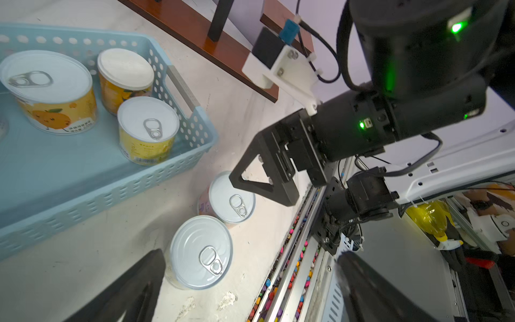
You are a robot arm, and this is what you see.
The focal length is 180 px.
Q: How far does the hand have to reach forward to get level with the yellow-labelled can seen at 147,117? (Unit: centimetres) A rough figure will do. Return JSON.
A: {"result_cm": 19}
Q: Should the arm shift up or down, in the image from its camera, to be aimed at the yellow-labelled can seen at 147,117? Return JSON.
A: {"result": "up"}
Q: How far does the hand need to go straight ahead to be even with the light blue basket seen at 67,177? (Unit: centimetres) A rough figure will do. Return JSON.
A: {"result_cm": 13}
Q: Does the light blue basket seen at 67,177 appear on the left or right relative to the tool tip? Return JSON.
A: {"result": "left"}
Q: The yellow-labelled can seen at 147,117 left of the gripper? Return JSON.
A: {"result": true}
